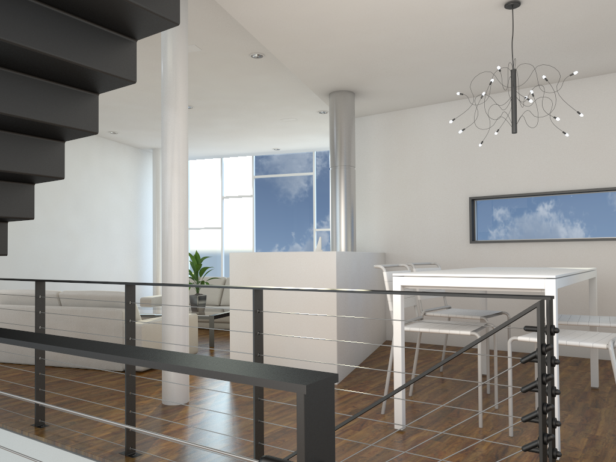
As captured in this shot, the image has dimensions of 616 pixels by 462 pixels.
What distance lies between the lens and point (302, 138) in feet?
23.6

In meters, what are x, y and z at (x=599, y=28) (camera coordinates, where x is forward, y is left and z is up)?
(3.28, -1.79, 1.33)

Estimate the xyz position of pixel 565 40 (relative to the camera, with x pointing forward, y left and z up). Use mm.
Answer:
(3450, -1668, 1326)

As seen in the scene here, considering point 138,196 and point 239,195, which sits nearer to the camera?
point 138,196

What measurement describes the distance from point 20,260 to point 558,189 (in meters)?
5.37

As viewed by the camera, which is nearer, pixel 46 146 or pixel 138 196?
pixel 46 146

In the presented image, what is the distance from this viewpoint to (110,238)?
718cm

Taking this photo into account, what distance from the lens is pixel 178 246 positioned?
116 inches

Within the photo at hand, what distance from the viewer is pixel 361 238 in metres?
5.30

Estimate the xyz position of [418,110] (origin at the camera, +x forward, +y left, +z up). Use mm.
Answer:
(4981, -1031, 1251)

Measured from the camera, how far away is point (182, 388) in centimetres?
295

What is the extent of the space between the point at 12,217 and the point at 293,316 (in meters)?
1.73

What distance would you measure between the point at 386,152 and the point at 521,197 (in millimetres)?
1325

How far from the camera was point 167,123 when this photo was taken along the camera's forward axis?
9.74ft

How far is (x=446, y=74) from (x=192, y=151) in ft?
15.8

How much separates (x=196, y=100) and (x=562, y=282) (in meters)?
4.20

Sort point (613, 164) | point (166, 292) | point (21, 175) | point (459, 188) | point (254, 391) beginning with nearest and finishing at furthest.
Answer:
point (254, 391) → point (21, 175) → point (166, 292) → point (613, 164) → point (459, 188)

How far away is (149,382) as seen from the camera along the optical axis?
11.4ft

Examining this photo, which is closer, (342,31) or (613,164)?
(342,31)

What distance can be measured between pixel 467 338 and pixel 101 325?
3.02m

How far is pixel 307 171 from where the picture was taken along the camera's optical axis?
321 inches

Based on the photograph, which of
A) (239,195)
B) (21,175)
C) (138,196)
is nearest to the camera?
(21,175)

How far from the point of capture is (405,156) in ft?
16.6
